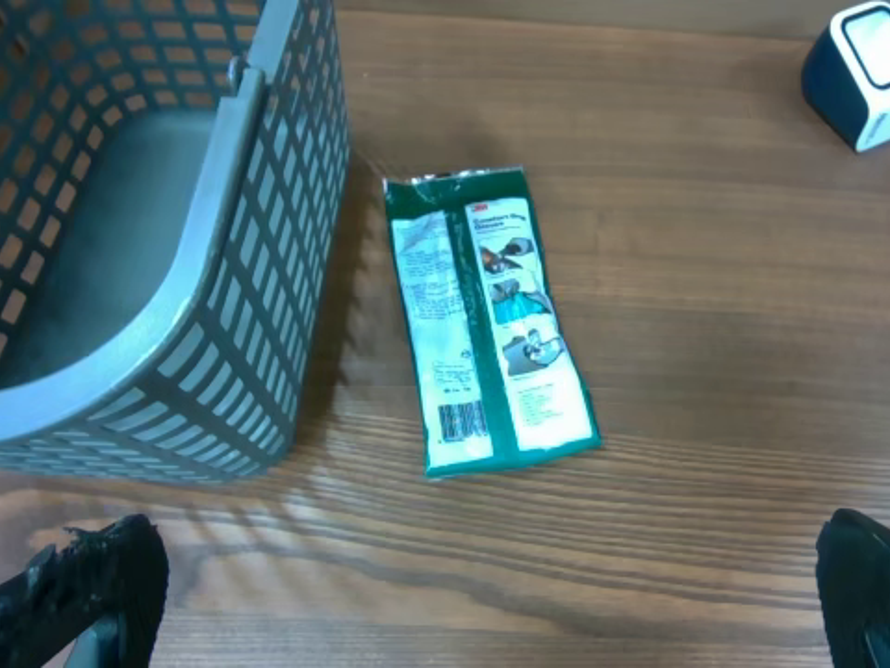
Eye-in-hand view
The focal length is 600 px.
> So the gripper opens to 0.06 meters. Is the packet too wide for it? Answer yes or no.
Yes.
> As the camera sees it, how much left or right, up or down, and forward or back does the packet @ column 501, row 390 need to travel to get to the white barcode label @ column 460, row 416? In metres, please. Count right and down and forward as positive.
[-0.032, +0.019, -0.011]
